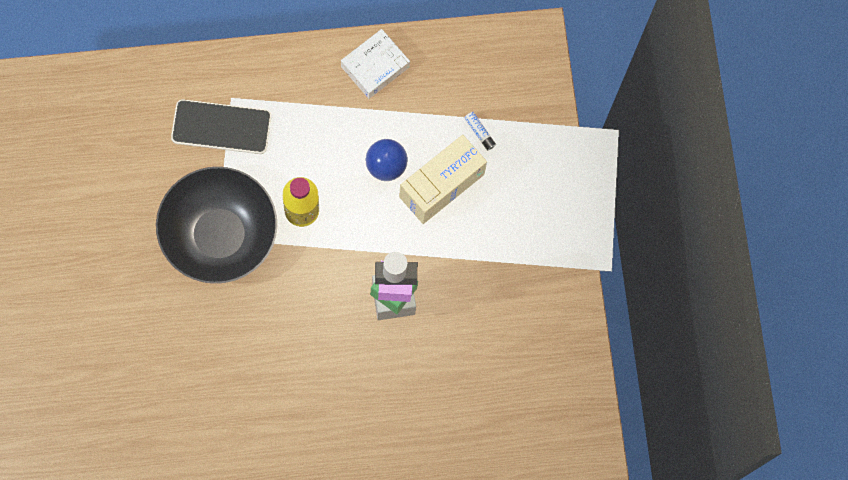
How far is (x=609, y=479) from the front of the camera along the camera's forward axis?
280.2cm

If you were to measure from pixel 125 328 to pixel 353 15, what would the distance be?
1.129 meters

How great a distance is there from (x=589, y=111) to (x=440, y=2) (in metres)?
0.378

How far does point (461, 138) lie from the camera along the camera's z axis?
2.853 meters

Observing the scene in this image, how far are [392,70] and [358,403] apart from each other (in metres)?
0.532

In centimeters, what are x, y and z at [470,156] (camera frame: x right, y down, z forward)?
(7.2, -12.9, 284.7)

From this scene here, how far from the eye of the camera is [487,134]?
2916 millimetres

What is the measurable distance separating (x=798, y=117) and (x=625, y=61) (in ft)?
1.202

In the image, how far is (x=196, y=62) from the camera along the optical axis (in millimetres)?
2946

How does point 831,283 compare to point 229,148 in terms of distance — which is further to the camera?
point 831,283

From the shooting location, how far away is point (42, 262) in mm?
2853

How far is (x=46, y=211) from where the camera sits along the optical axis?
287.4 centimetres

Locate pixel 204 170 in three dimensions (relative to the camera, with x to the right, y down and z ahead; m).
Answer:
(-0.339, -0.107, 2.842)

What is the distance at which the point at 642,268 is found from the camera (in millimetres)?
3407

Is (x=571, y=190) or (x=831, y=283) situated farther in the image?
(x=831, y=283)

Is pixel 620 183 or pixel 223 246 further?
pixel 620 183

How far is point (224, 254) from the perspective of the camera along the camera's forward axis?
9.393 ft
